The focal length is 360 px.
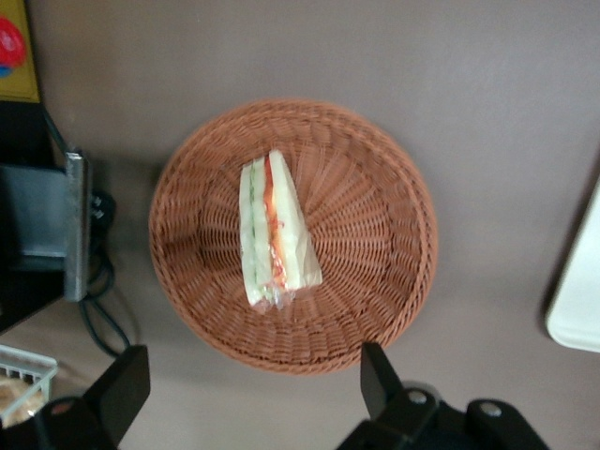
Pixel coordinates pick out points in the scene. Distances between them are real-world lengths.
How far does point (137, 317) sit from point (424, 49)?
46.2cm

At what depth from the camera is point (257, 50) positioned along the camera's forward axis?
1.208 feet

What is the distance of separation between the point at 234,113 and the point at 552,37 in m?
0.305

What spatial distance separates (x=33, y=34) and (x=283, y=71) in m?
0.272

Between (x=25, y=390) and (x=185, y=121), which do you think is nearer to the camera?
(x=185, y=121)

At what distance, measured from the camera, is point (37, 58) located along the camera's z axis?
1.293ft

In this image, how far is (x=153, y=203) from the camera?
0.369 metres

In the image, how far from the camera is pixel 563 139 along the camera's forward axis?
1.184ft

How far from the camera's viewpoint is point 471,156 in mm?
375

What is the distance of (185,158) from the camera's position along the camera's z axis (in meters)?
0.352

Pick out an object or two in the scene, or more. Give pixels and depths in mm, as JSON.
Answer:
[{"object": "round reddish-brown basket", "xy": [394, 216], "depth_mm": 382}, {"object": "sandwich", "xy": [273, 235], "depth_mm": 318}, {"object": "beige tray", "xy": [577, 300], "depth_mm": 402}]

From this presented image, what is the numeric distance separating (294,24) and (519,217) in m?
0.308

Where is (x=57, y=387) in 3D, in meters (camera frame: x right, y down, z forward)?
(-0.358, 0.231, 0.528)

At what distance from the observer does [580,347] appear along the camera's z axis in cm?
41.3

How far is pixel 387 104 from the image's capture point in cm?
37.0

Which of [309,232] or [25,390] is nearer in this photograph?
[309,232]

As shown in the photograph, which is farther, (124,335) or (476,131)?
(124,335)

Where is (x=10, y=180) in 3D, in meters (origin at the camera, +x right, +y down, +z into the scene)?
(-0.288, -0.049, 0.357)
